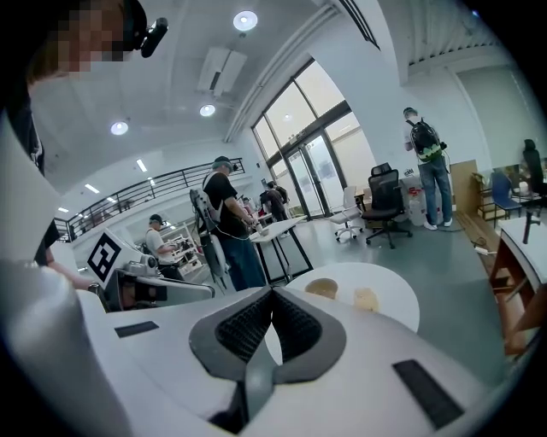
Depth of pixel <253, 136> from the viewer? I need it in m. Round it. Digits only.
4.6
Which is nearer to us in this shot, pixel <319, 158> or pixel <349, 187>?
pixel <349, 187>
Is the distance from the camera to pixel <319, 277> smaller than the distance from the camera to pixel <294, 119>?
yes
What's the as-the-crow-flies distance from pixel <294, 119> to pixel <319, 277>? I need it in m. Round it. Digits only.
4.4
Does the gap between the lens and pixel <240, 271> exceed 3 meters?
no
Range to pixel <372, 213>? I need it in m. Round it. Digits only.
1.5
